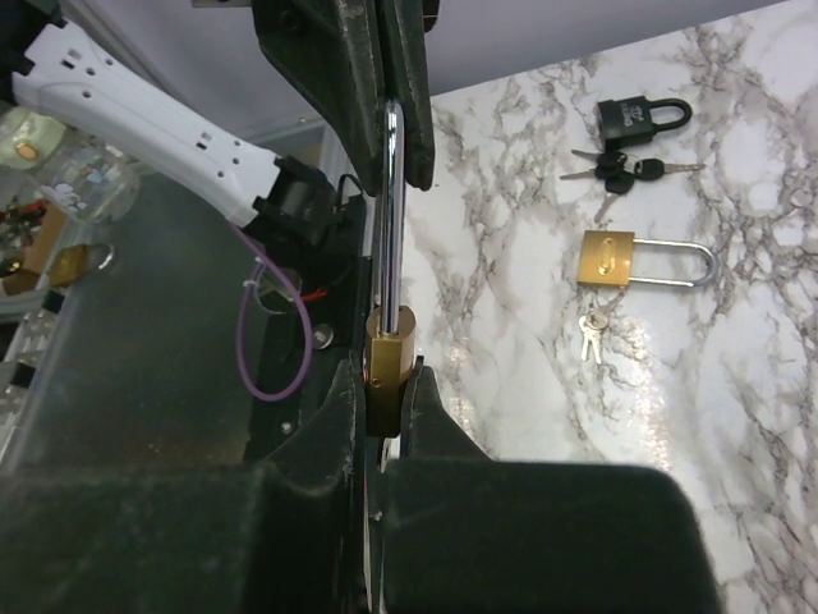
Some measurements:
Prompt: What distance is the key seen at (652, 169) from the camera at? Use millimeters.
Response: About 494 millimeters.

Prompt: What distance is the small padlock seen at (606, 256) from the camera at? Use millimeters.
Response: About 459 millimeters.

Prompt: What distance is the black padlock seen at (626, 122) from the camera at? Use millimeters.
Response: About 506 millimeters.

